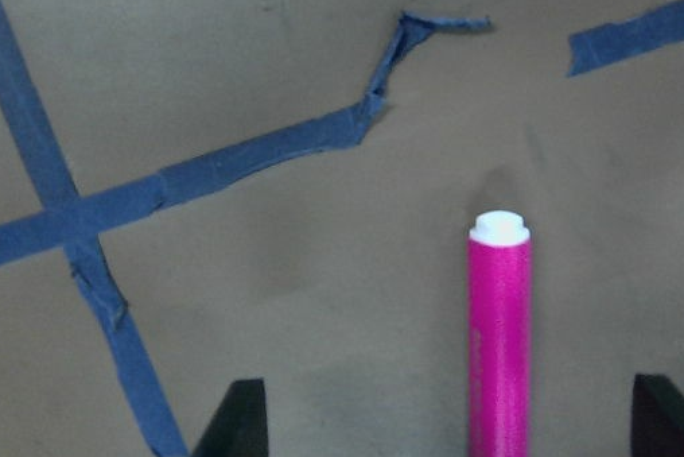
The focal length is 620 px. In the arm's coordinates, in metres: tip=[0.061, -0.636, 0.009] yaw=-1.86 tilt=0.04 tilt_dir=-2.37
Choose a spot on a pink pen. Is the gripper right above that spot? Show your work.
Pink pen: pixel (500, 246)
Spot straight below the gripper: (442, 378)
Gap right in the image ≈ 0.013 m
Gap up in the image ≈ 0.039 m
Image right, in the arm's axes = (cos(yaw), sin(yaw)) = (cos(-1.86), sin(-1.86)) = (-0.285, -0.958)
Image up, in the arm's axes = (-sin(yaw), cos(yaw)) = (0.958, -0.285)
Move = gap right * image right + gap up * image up = 0.013 * (-0.285, -0.958) + 0.039 * (0.958, -0.285) = (0.034, -0.024) m
Goal = tip + move = (0.061, -0.636) + (0.034, -0.024) = (0.095, -0.660) m
Distance to move = sqrt(0.034^2 + (-0.024)^2) = 0.042 m
Lined up (within 0.02 m)? 0.042 >= 0.02, so no
